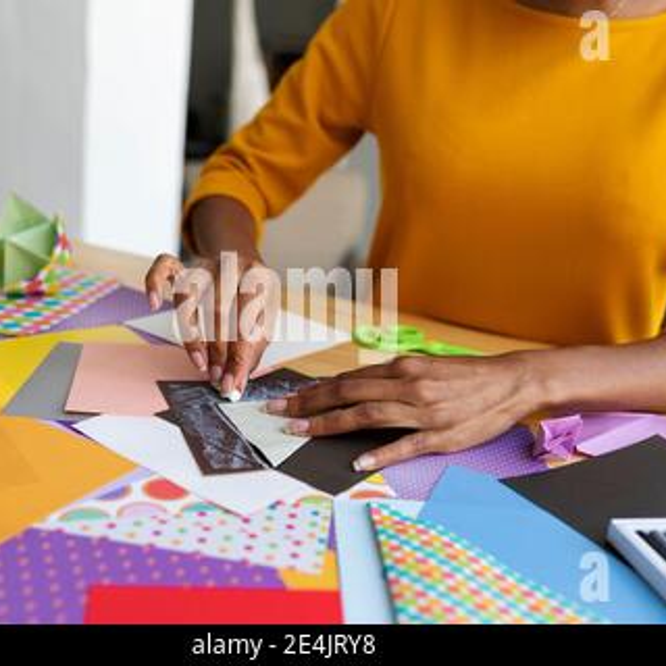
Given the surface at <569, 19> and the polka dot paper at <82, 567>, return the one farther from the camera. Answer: surface at <569, 19>
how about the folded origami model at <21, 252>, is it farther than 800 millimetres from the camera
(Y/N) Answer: Y.
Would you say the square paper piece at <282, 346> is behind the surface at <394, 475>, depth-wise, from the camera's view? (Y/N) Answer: Y.
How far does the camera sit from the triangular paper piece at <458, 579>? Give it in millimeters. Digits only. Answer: 734
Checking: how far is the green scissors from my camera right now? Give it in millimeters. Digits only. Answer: 1024
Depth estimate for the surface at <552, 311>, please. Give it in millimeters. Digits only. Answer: 1118
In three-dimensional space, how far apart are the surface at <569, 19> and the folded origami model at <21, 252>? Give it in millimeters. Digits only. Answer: 461
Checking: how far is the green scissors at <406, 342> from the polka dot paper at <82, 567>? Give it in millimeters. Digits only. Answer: 377
